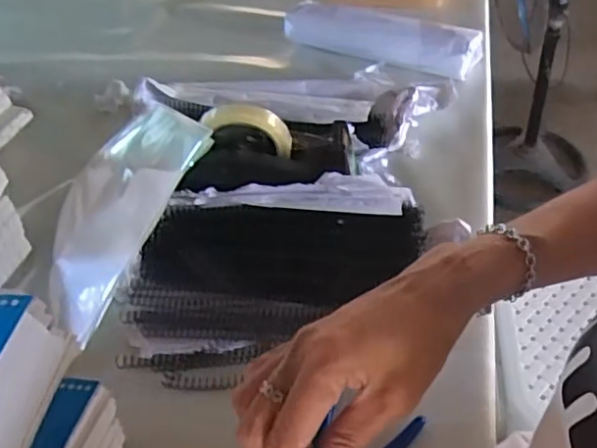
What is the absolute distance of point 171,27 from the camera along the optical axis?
963 mm

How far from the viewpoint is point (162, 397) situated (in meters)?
0.546

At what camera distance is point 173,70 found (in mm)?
894

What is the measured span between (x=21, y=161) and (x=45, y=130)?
0.050m

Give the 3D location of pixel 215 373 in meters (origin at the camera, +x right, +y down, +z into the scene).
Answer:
(-0.070, 0.132, 0.558)

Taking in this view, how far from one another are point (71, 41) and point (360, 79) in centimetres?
57.8

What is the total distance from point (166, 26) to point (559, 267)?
785 mm

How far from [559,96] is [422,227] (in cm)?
145.7

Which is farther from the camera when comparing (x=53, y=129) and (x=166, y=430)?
(x=53, y=129)

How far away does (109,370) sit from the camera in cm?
57.2

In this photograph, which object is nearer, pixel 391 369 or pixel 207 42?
pixel 391 369

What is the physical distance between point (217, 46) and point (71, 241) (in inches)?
14.72

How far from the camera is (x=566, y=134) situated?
1715mm

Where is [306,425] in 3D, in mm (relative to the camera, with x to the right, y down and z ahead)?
(5, 88, 268)

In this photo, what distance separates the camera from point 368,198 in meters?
0.624

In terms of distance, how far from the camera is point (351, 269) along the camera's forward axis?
605mm

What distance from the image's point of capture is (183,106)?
76.1 centimetres

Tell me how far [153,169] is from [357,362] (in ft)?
1.317

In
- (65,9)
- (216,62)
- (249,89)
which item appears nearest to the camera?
(249,89)

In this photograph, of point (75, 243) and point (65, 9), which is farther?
point (65, 9)

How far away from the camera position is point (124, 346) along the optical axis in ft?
1.931

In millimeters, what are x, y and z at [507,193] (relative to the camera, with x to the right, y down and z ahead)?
(602, -87, 1628)

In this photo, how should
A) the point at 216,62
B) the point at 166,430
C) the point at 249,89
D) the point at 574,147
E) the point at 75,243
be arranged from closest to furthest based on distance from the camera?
the point at 166,430 < the point at 75,243 < the point at 249,89 < the point at 216,62 < the point at 574,147
